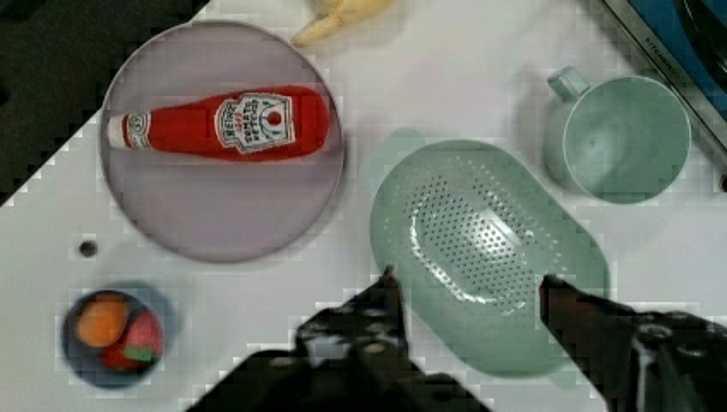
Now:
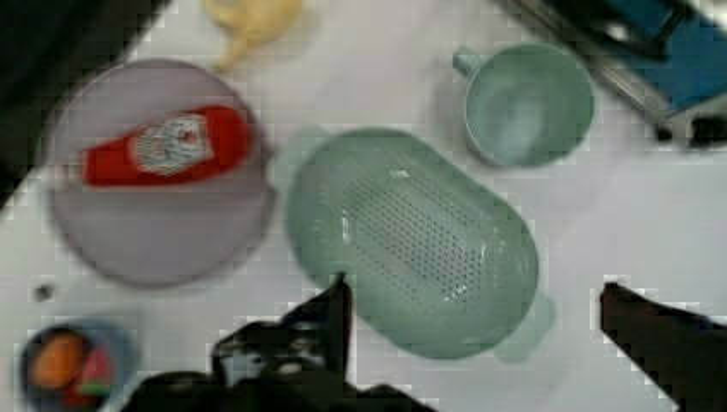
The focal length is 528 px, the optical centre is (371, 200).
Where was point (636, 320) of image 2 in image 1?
on the gripper
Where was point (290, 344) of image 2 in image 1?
on the gripper
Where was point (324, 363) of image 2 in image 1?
on the gripper
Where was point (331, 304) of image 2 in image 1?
on the gripper
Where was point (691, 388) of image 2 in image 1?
on the gripper
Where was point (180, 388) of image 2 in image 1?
on the gripper
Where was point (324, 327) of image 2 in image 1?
on the gripper
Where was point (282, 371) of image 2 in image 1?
on the gripper
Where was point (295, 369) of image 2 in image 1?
on the gripper
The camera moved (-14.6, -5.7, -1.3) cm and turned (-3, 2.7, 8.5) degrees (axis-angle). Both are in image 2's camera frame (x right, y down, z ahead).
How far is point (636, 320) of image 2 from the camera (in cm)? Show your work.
Match in image 1: it moves with the camera, so can't triangulate
Estimated depth ≈ 15.3 cm
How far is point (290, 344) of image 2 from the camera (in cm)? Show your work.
Match in image 1: it moves with the camera, so can't triangulate
Estimated depth ≈ 11.3 cm
